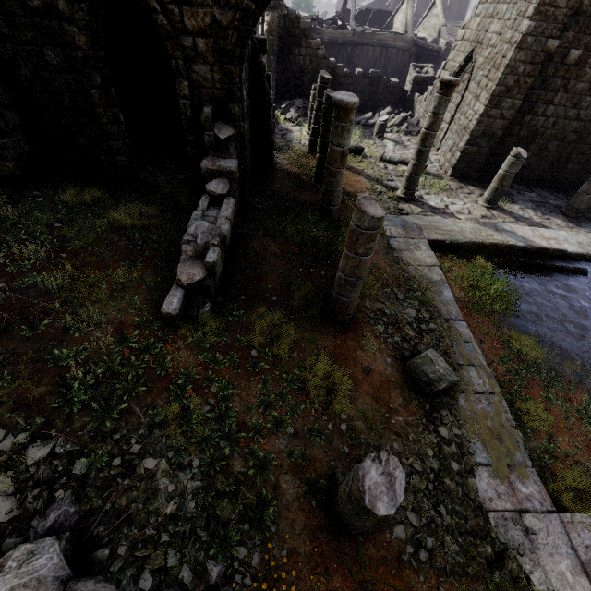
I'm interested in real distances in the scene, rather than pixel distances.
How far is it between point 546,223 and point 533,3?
7272 mm

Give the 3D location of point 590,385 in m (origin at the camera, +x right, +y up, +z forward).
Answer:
(6.56, -2.00, 6.57)

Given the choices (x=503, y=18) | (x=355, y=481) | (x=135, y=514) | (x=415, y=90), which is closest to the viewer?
(x=355, y=481)

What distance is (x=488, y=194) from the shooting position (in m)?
11.7

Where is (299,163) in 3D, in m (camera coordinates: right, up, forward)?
(0.17, 5.52, 12.41)

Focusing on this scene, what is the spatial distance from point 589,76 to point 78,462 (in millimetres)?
18693

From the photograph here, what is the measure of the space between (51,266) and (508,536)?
805 centimetres

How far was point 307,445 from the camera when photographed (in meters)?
4.32

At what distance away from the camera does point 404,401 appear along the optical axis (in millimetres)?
5348

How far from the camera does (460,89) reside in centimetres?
1444

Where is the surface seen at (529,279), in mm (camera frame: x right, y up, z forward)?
(7377, 509, 9312)

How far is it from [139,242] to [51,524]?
15.0 feet

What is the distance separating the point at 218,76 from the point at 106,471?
279 inches

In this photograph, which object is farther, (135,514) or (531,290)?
(531,290)

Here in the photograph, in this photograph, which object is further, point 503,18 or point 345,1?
point 345,1

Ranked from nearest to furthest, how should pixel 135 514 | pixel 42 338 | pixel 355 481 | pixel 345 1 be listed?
pixel 355 481
pixel 135 514
pixel 42 338
pixel 345 1

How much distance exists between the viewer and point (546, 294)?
889cm

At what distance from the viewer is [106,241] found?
228 inches

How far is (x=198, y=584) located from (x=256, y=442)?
1.49m

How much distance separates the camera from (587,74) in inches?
437

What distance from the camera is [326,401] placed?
480 centimetres

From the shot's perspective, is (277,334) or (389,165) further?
(389,165)

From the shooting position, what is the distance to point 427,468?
15.2 feet
